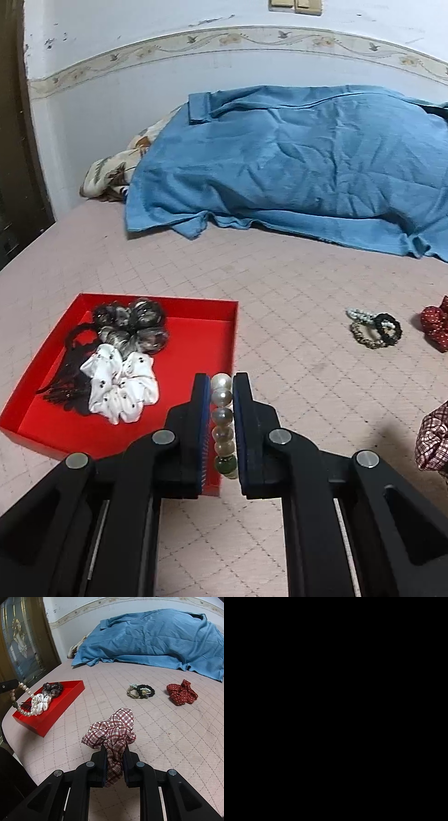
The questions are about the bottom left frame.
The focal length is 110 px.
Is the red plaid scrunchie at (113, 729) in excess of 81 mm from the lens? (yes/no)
Yes.
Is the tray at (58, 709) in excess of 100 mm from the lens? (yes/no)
Yes.
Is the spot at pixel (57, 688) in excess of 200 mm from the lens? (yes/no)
Yes.
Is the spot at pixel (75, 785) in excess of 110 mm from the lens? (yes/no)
No.
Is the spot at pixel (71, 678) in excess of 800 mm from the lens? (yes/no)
No.
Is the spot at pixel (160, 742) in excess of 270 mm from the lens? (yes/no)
No.
